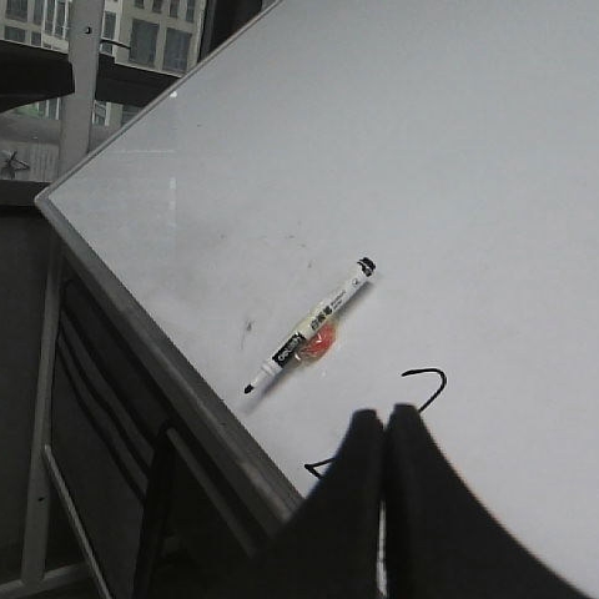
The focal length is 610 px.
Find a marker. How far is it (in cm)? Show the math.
Position in the image: (330, 306)
Edges: (246, 392), (371, 262)
Apparent size = √((371 - 246)² + (392 - 262)²) = 180 px
Actual size ≈ 13.3 cm
Depth = focal length · actual size / apparent size = 610 · 13.3 / 180 = 45.1 cm
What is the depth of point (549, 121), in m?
0.51
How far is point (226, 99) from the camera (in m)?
0.81
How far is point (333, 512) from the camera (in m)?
0.08
